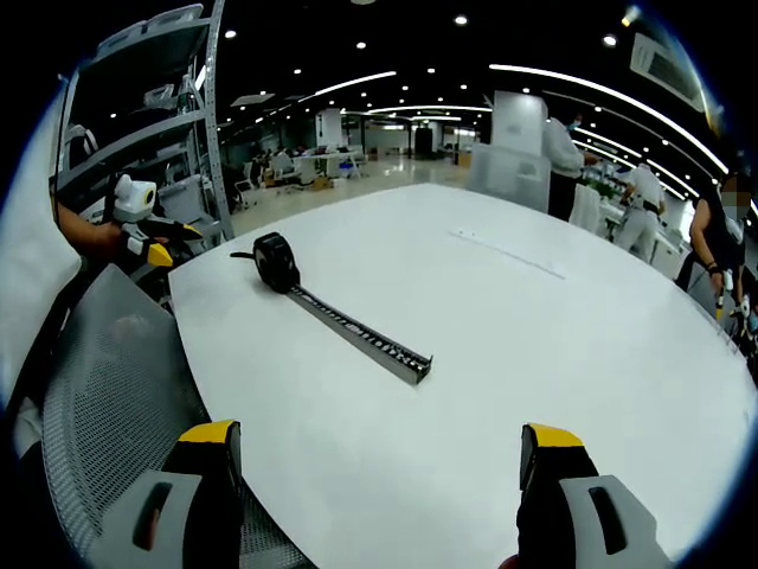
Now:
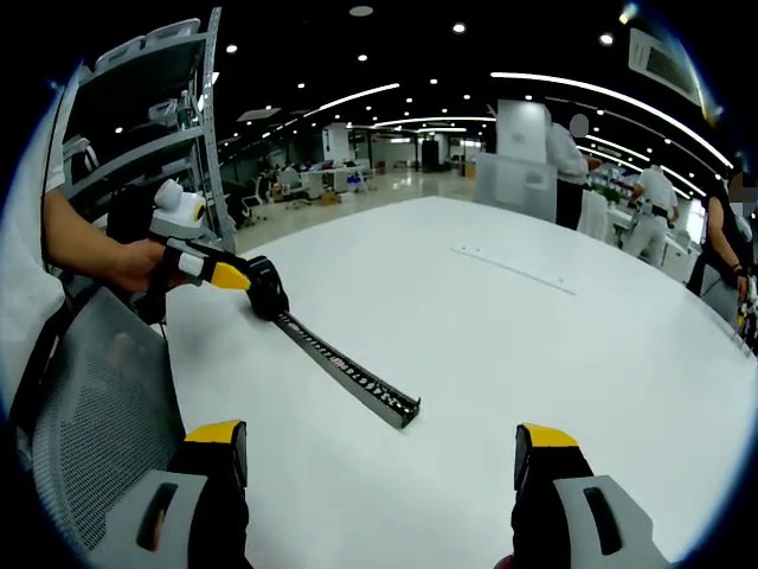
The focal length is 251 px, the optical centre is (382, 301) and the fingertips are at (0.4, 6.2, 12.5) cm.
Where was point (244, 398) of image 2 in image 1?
[260, 362]
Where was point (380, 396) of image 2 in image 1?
[395, 356]
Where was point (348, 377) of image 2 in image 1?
[364, 340]
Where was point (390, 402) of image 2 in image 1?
[404, 361]
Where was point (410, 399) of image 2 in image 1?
[423, 358]
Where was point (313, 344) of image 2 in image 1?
[327, 313]
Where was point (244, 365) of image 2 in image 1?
[256, 333]
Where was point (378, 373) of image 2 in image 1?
[391, 338]
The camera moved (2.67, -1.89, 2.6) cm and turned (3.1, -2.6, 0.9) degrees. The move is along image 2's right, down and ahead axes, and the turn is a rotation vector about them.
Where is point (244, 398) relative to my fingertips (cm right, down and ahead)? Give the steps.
Match in image 1: (260, 362)
Lens distortion: too large to triangulate
Depth by eye: about 22.5 cm
Right of the camera: about -14.7 cm
Down from the camera: about 10.4 cm
Offset = (right, down, depth) - fingertips = (-14.7, 10.4, 22.5) - (0.4, 6.2, 12.5) = (-15.1, 4.2, 10.0) cm
Would the fingertips close on that exact spot? no
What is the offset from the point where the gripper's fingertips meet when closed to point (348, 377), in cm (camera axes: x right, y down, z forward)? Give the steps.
Match in image 1: (364, 340)
Lens distortion: small
With the camera's turn undone = (364, 340) rotated by (-3.1, 2.6, -0.9) degrees = (376, 354)
Disparity in x = 376 - 348 = 28 px
Pixels from centre = 376 - 382 = -6 px
Depth = (focal length * move right - pixels from centre * move ahead) / disparity = (251 * 2.67 - (-6) * 2.6) / 28 = (670.17 - (-15.6)) / 28 = 685.77 / 28 = 24.5 cm
Right of the camera: about -3.4 cm
Down from the camera: about 7.7 cm
Offset = (right, down, depth) - fingertips = (-3.4, 7.7, 24.5) - (0.4, 6.2, 12.5) = (-3.8, 1.5, 12.0) cm
Would the fingertips close on that exact spot? no
